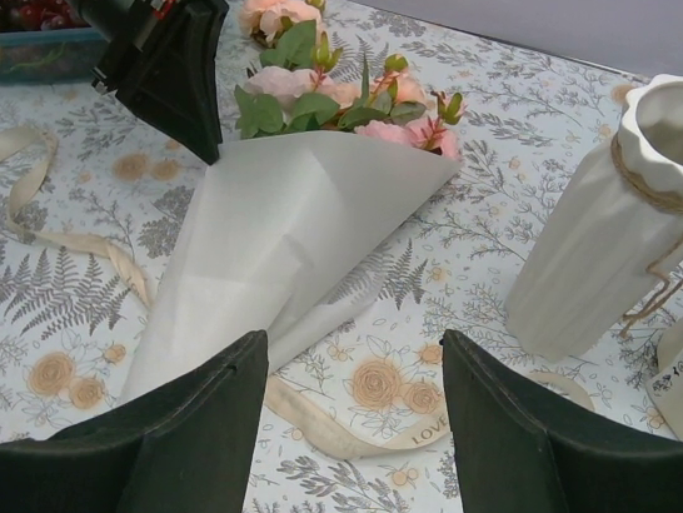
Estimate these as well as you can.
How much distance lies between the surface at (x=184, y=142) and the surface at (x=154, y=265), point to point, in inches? 5.7 in
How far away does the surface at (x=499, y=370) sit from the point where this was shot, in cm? 10.6 cm
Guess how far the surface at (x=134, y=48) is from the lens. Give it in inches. 13.8 in
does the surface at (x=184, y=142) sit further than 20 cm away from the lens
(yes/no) yes
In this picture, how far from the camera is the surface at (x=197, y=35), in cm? 35.5 cm
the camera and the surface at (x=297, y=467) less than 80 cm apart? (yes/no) yes
